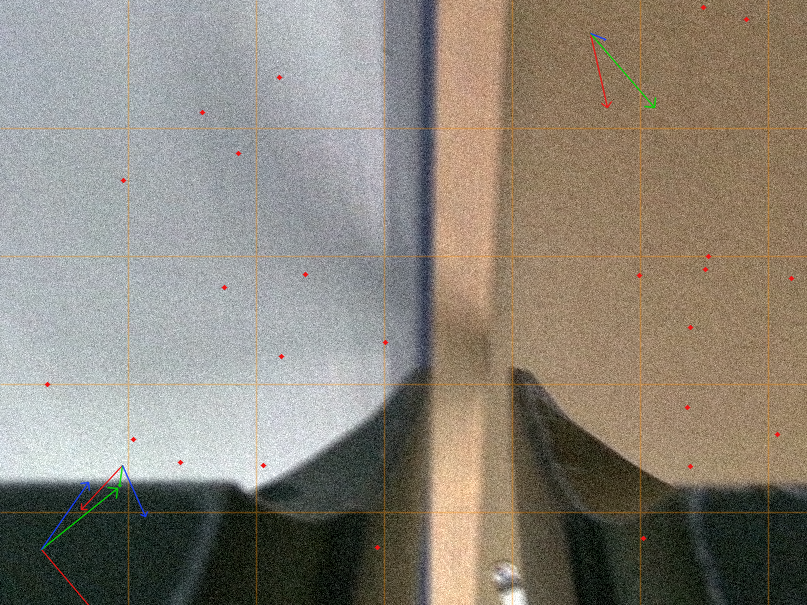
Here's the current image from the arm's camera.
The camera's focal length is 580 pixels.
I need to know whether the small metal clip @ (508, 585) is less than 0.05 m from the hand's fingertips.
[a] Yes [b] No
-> b
